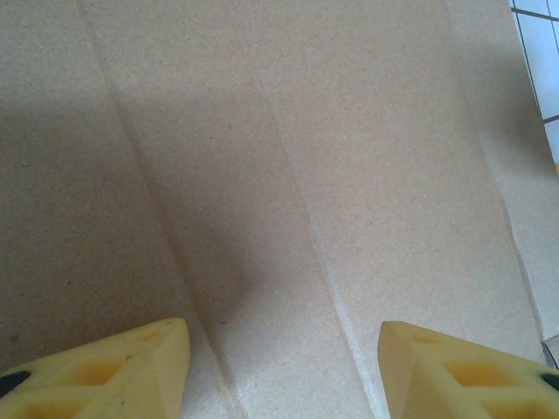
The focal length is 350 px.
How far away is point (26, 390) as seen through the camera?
5.9 cm

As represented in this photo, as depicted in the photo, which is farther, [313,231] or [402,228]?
[402,228]

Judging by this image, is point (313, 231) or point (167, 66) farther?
point (313, 231)

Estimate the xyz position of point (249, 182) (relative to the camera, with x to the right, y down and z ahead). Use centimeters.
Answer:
(-1.0, -1.0, 11.9)

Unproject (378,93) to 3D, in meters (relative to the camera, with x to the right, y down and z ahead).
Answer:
(0.049, -0.057, 0.167)

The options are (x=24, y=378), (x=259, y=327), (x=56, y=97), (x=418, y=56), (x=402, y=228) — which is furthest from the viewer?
(x=418, y=56)

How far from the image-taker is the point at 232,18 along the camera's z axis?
0.123 m

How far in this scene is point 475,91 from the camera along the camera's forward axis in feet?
0.753

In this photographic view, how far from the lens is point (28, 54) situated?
8.6 cm

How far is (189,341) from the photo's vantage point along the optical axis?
101 mm

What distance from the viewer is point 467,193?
0.205 m

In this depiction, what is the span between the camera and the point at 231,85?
11.9 centimetres

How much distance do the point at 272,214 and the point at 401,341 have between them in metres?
0.061

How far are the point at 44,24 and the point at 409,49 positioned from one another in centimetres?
17.0

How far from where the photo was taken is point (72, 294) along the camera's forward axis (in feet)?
0.280

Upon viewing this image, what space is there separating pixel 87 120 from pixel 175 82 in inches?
1.16

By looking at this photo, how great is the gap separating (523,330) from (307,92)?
0.711ft

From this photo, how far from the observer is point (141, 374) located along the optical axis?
65 mm

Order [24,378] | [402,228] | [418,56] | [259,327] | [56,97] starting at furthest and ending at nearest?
[418,56]
[402,228]
[259,327]
[56,97]
[24,378]

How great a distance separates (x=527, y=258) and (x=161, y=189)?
0.259 metres

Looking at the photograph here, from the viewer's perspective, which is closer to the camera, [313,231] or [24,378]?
[24,378]

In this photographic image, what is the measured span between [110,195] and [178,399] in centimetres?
5.6

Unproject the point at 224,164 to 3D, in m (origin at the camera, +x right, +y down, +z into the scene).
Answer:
(-0.017, -0.016, 0.114)
